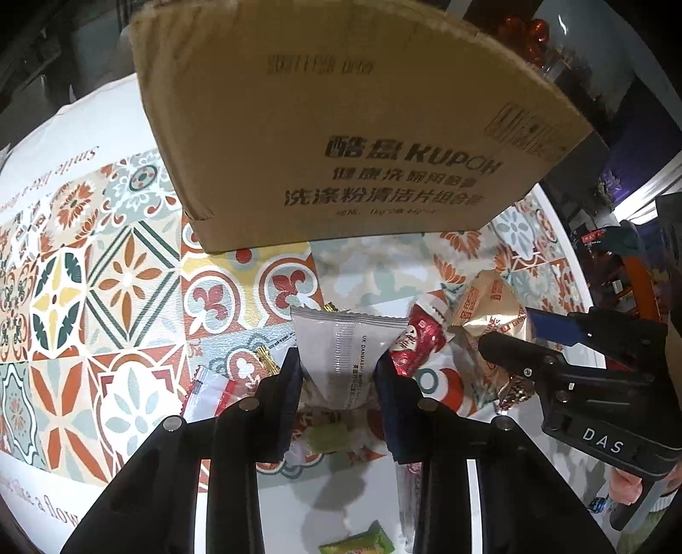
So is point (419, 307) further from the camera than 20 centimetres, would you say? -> no
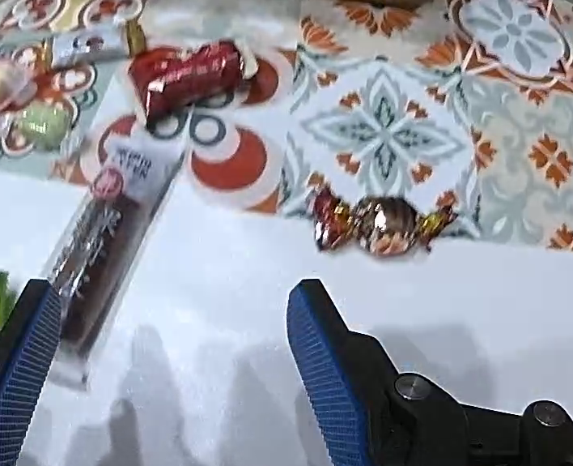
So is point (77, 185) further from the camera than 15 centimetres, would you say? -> yes
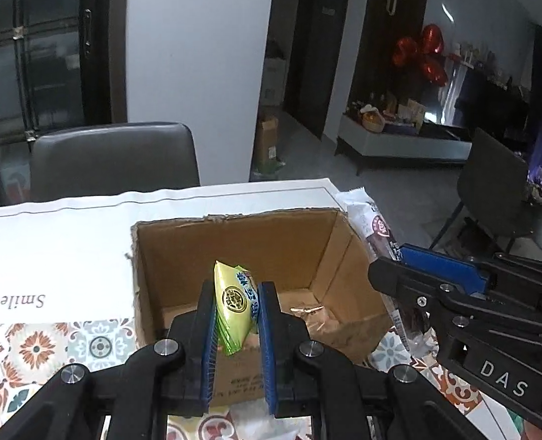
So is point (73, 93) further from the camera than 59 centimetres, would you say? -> yes
